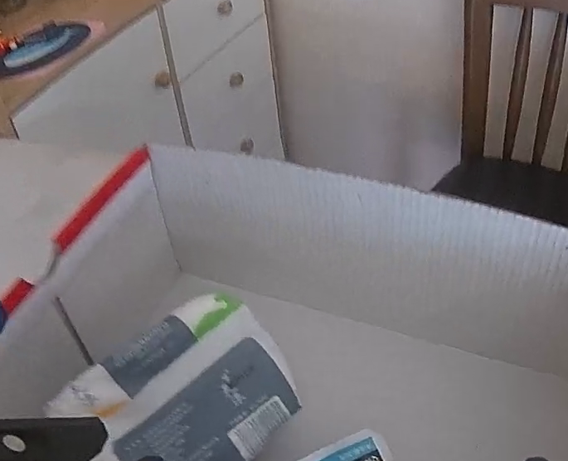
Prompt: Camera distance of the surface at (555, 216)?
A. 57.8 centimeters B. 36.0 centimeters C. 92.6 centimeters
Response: C

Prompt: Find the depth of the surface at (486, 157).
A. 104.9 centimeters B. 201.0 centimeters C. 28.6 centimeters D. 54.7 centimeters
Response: A

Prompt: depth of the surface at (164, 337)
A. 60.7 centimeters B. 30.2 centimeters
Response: B

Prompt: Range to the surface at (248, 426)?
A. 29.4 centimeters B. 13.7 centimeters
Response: A

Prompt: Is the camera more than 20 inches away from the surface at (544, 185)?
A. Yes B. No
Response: A

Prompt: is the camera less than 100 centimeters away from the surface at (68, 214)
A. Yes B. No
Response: A

